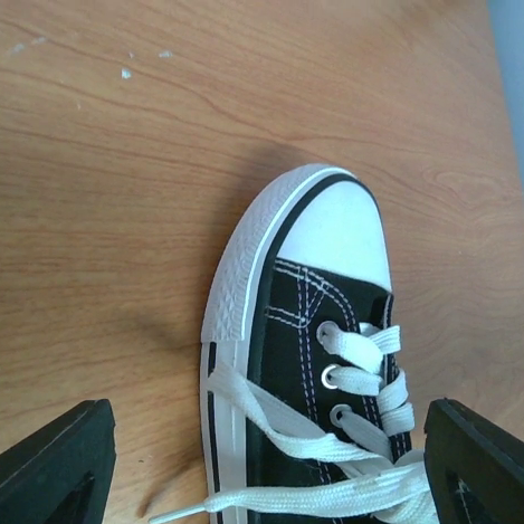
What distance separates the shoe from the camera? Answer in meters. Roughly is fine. 0.16 m
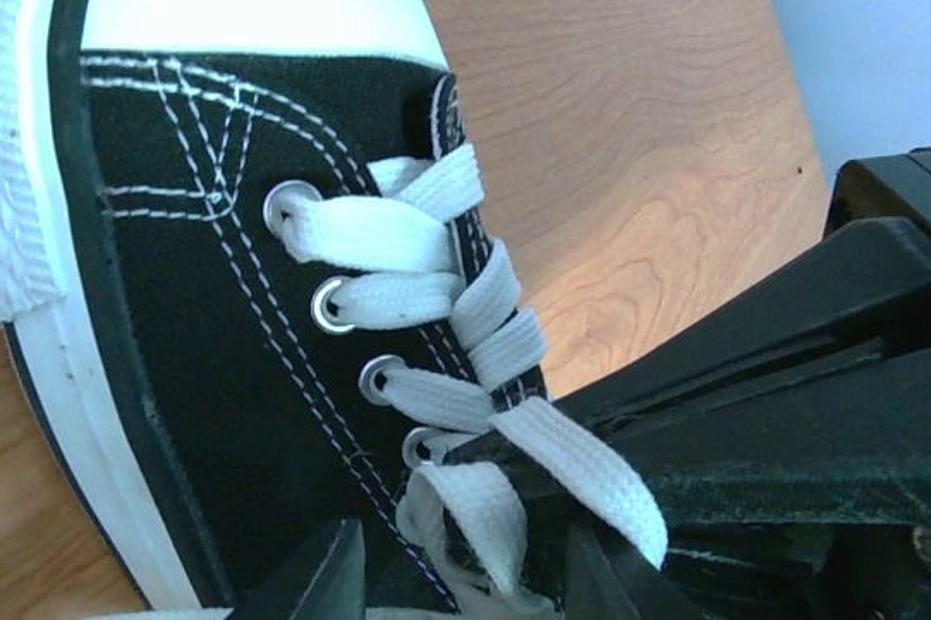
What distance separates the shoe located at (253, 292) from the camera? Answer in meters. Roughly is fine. 0.10 m
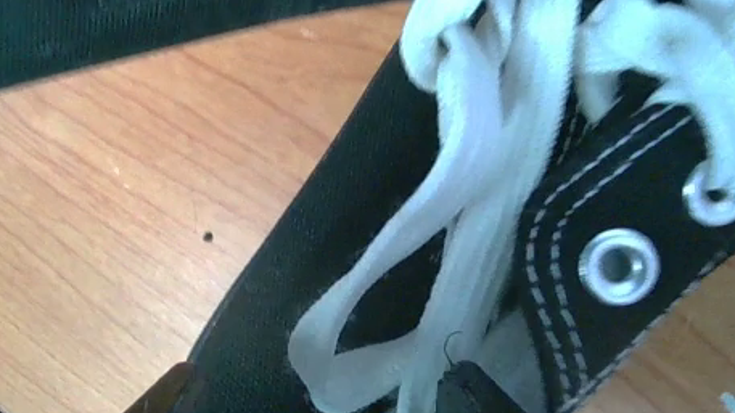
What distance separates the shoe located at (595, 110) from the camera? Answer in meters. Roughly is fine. 0.10 m
